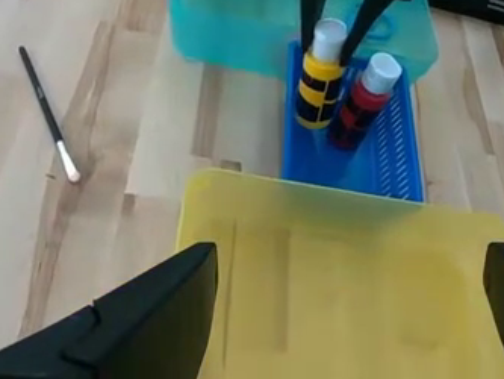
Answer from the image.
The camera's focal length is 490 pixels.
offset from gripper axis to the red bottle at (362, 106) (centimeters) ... 3.2 right, 2.9 down
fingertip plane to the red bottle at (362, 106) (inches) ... 12.0
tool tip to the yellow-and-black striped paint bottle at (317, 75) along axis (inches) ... 11.5
